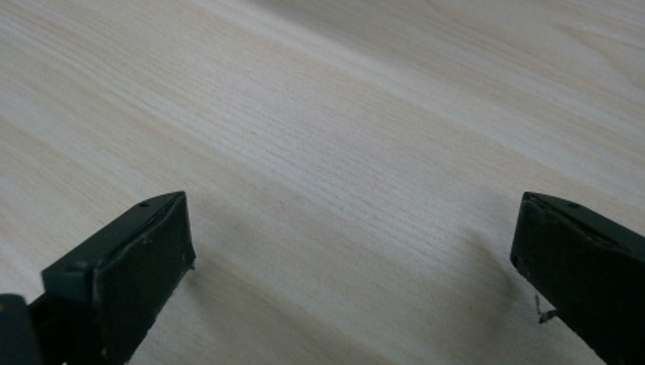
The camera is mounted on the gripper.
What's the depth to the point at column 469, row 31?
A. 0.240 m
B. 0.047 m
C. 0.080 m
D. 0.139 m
D. 0.139 m
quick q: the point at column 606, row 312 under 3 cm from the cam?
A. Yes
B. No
B. No
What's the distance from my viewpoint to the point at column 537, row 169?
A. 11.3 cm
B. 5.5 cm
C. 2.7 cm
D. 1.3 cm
A. 11.3 cm
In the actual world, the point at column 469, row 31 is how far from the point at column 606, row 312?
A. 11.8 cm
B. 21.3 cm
A. 11.8 cm
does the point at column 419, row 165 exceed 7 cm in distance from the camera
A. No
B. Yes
B. Yes
